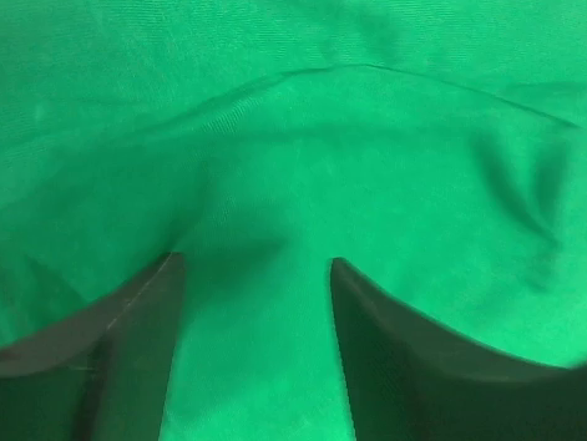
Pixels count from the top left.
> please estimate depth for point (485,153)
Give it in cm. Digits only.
18.7
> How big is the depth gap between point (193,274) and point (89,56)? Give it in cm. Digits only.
3.5
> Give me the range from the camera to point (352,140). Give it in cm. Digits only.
16.3
